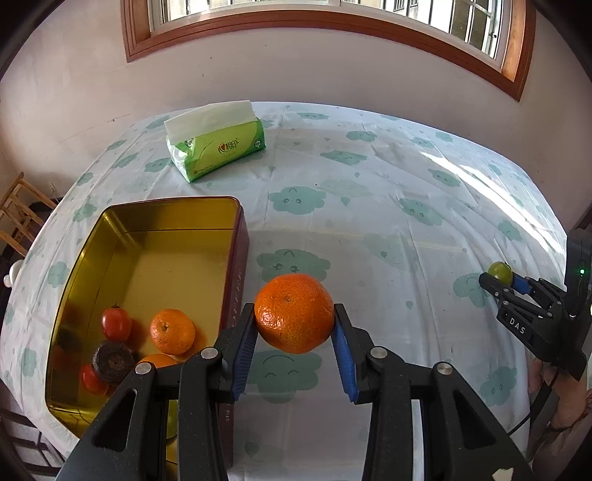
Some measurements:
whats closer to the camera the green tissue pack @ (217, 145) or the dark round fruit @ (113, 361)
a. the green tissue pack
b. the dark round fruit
b
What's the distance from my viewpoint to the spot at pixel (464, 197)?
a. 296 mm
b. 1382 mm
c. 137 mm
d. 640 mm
a
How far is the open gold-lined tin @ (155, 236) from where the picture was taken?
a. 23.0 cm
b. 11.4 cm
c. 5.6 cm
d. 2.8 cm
a
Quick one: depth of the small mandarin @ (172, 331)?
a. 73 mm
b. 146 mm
b
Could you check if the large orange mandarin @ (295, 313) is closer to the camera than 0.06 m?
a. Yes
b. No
b
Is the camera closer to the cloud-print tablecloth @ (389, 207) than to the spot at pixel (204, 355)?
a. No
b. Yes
a
